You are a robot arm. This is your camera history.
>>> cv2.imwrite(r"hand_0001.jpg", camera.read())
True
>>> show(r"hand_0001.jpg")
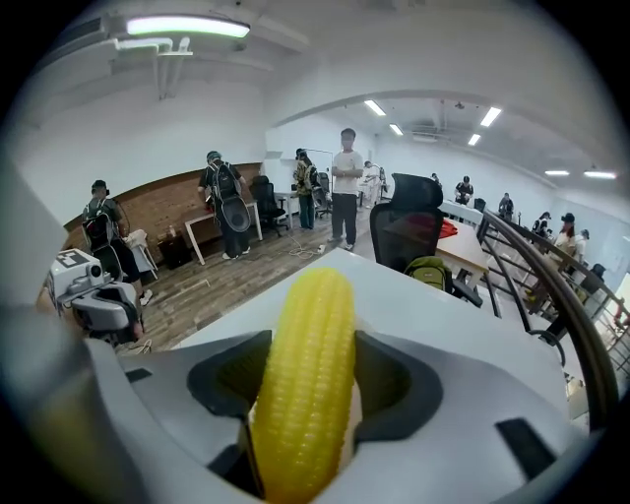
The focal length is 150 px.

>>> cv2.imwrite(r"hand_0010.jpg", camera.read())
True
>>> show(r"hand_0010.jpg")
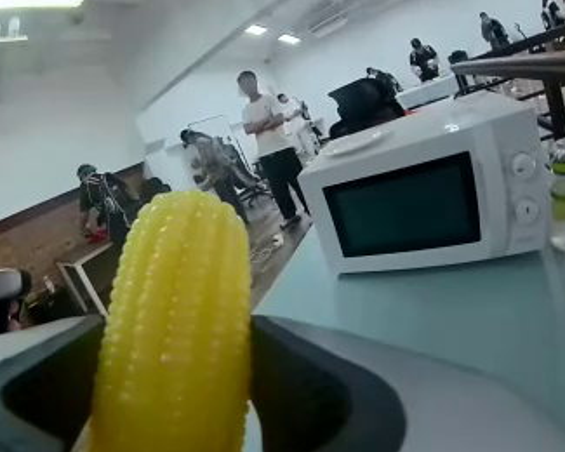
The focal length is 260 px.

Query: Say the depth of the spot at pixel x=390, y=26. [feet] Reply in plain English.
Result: Seen from the camera, the spot at pixel x=390, y=26 lies at a depth of 16.4 feet.
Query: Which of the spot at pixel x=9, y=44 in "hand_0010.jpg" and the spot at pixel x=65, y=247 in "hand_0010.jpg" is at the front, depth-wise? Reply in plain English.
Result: Out of the spot at pixel x=9, y=44 in "hand_0010.jpg" and the spot at pixel x=65, y=247 in "hand_0010.jpg", closest to the camera is the spot at pixel x=9, y=44 in "hand_0010.jpg".
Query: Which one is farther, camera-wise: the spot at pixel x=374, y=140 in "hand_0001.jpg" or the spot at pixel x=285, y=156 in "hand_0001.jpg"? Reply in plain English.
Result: Seen from the camera, of the spot at pixel x=374, y=140 in "hand_0001.jpg" and the spot at pixel x=285, y=156 in "hand_0001.jpg" the further one is the spot at pixel x=374, y=140 in "hand_0001.jpg".
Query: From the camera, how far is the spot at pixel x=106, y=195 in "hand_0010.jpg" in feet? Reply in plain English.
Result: Along the camera's viewing axis, the spot at pixel x=106, y=195 in "hand_0010.jpg" is 6.3 feet out.
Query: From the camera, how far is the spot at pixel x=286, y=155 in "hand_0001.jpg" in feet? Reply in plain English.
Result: The distance between the lens and the spot at pixel x=286, y=155 in "hand_0001.jpg" is 9.1 feet.
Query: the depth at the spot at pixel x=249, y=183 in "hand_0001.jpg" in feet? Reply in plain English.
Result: The spot at pixel x=249, y=183 in "hand_0001.jpg" is at a depth of 8.6 feet.
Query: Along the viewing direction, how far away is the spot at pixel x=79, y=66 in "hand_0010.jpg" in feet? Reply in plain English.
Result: The distance between the lens and the spot at pixel x=79, y=66 in "hand_0010.jpg" is 7.5 feet.
